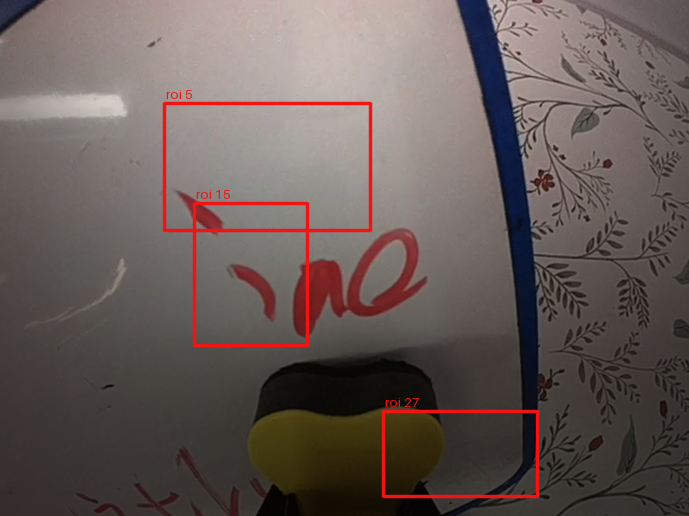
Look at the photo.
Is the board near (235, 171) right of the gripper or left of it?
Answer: Left
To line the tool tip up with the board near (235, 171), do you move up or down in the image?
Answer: Up
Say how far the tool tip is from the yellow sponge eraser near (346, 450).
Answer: 29 millimeters
